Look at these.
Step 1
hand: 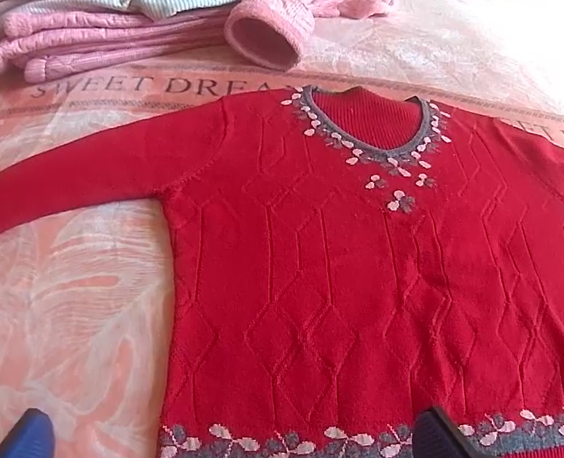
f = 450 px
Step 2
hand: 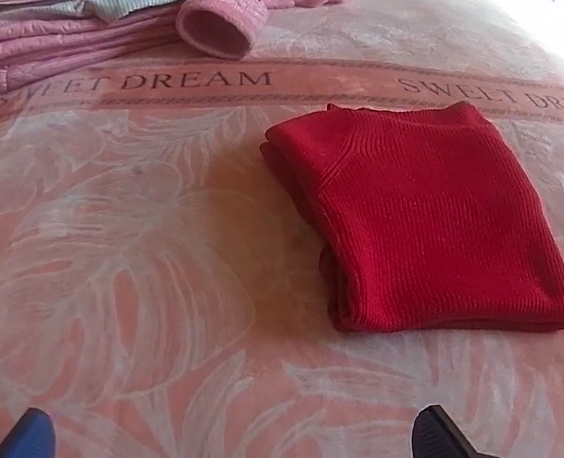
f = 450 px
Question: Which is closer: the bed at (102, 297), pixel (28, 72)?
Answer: the bed at (102, 297)

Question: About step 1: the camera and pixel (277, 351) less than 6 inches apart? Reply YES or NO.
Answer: NO

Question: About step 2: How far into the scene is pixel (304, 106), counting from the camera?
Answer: around 19.8 inches

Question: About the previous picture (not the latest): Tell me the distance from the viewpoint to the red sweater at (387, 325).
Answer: around 12.9 inches

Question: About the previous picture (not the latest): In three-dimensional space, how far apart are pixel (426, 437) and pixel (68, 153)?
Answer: around 18.6 inches

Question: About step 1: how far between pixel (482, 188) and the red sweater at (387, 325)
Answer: around 8.7 inches

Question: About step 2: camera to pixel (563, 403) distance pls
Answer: around 9.7 inches

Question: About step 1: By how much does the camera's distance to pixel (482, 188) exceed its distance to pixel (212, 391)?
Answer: around 6.6 inches

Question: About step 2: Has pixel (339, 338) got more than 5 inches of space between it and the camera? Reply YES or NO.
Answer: YES

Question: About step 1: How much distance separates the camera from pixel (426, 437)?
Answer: around 4.0 inches

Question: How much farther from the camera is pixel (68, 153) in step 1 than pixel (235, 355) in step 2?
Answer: 7.3 inches

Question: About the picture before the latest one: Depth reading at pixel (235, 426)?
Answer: around 10.6 inches

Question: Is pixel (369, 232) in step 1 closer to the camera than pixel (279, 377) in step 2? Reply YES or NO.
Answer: NO

